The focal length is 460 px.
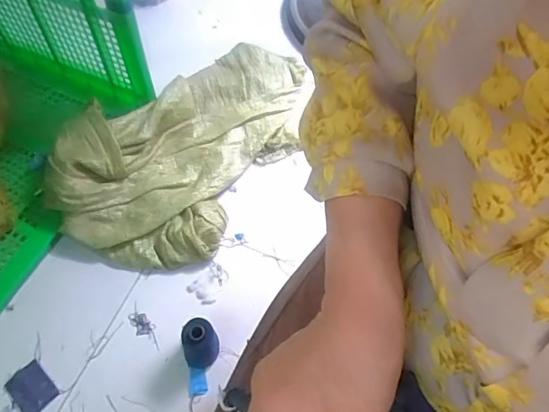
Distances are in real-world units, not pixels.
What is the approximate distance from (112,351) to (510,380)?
710mm

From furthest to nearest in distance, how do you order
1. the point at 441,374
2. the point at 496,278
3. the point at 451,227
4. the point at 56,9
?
the point at 56,9, the point at 441,374, the point at 451,227, the point at 496,278

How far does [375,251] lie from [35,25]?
3.199 ft

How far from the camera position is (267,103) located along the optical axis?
1.062 m

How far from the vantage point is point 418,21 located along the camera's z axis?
0.632 ft

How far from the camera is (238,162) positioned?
980 millimetres

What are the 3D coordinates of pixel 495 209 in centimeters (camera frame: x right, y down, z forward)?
(9.1, 0.1, 19.2)

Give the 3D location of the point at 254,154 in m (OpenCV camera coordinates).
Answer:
(-0.043, -0.111, 1.000)

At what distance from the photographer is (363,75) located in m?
0.303

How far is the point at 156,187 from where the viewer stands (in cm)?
91.5

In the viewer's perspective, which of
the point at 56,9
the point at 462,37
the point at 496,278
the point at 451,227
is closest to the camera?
the point at 462,37

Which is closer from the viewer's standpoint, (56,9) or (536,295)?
(536,295)

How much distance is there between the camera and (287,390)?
0.802 feet

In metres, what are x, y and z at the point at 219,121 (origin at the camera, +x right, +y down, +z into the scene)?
(-0.123, -0.188, 1.030)

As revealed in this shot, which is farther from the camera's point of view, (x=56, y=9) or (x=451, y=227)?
(x=56, y=9)

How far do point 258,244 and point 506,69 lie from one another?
74.5cm

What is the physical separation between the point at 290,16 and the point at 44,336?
93.9cm

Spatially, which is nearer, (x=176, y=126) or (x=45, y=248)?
(x=45, y=248)

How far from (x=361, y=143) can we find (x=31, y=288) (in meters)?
0.767

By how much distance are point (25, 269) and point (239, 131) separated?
0.503 meters

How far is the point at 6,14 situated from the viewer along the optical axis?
3.218 feet

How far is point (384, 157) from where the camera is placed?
298mm

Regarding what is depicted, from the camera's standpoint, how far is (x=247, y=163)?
98.9cm
